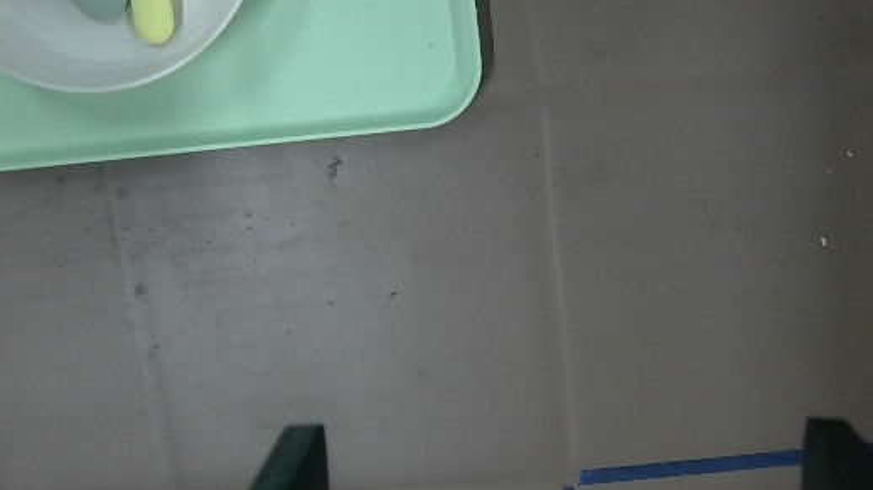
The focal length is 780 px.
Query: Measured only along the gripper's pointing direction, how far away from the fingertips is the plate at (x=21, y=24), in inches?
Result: 11.2
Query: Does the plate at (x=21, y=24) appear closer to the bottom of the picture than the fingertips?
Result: no
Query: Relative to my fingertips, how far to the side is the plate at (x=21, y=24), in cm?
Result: left by 28.0
